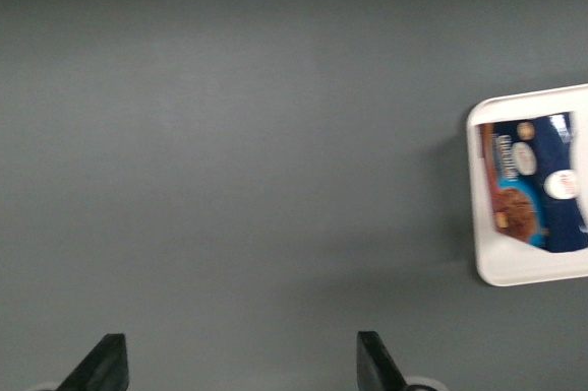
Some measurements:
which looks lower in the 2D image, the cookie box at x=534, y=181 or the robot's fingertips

the robot's fingertips

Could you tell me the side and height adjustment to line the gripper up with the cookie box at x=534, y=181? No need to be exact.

right 12 in and up 1 in

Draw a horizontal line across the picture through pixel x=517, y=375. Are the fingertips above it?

yes

